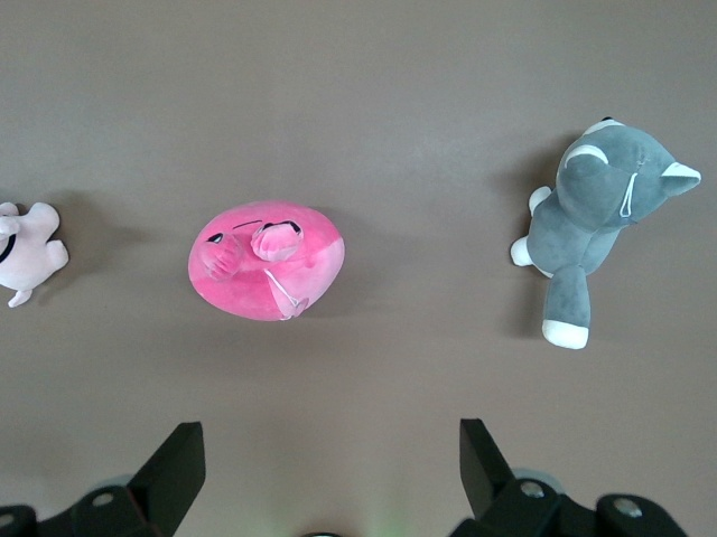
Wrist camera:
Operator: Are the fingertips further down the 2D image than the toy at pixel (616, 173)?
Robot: yes
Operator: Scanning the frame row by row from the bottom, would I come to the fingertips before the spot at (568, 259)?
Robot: yes
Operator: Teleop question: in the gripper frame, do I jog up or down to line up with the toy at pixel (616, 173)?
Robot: up
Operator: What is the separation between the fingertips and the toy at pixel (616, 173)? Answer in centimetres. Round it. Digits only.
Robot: 42
